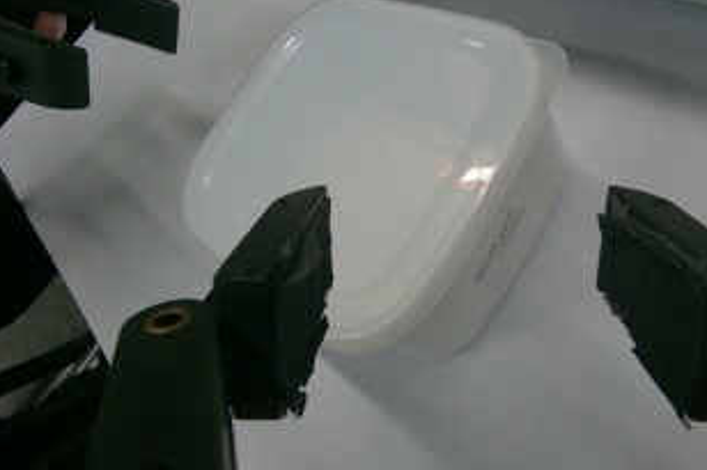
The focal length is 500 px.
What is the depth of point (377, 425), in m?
0.19
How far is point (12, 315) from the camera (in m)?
1.17
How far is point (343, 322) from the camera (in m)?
0.14
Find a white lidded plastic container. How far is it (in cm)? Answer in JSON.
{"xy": [375, 136], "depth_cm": 16.3}
